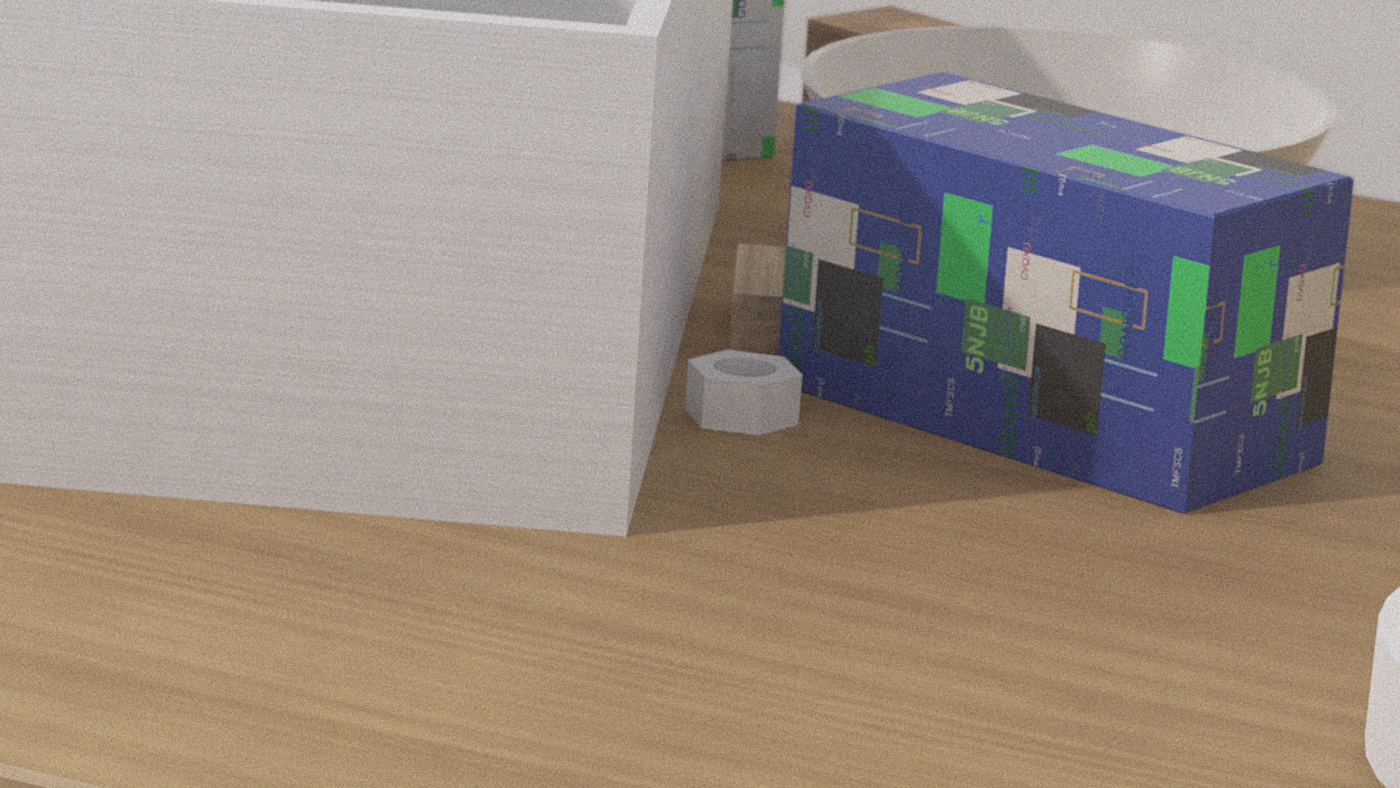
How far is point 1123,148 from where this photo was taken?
1148 mm

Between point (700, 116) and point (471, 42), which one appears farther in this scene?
point (700, 116)

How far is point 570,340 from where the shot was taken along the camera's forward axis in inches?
41.77

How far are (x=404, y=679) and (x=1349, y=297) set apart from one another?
0.42 m

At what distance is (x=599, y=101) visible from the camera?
1.04m

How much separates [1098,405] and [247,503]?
21.0cm

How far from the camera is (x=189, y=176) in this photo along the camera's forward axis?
105.6 cm

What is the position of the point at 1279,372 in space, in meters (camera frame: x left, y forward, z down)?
(-0.143, 1.132, -0.005)

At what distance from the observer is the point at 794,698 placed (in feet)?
3.22

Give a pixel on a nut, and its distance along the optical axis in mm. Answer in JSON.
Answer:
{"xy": [743, 392], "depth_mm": 1150}

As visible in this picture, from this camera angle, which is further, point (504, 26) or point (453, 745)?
point (504, 26)

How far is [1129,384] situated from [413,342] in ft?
0.59

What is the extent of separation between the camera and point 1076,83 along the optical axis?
1.40 m

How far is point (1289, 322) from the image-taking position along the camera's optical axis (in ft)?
3.71

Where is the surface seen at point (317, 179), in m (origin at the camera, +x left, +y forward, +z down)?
(0.088, 1.054, -0.049)

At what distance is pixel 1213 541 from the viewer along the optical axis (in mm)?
1098

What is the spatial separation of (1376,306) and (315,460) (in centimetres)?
36.4

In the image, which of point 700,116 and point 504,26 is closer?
point 504,26
